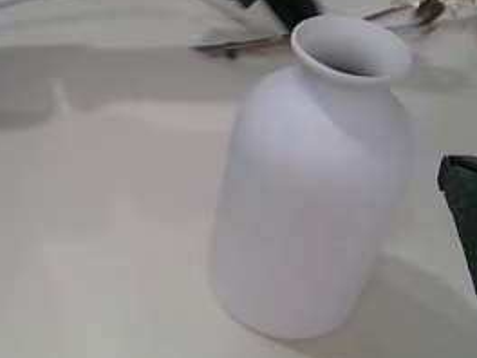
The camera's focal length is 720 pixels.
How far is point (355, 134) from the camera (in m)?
0.27
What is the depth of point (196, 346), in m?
0.32
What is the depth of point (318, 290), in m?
0.30
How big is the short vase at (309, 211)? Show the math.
True span ≈ 14.5 cm
Edges: (281, 338), (352, 18)
Apparent span = √((352 - 281)² + (338 - 18)²) = 328 px
